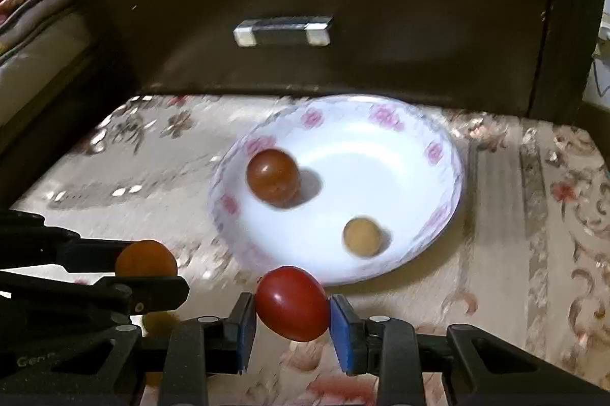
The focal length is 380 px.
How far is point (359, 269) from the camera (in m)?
0.22
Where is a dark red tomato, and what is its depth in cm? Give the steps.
Pixel: (291, 302)
Edge pixels: (292, 266), (292, 339)
Apparent size = 339 - 266 = 73 px
True size ≈ 2.7 cm
Distance from the camera = focal length · true size / apparent size = 380 · 2.7 / 73 = 14.1 cm
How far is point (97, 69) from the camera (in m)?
0.44
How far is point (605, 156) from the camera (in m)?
0.60
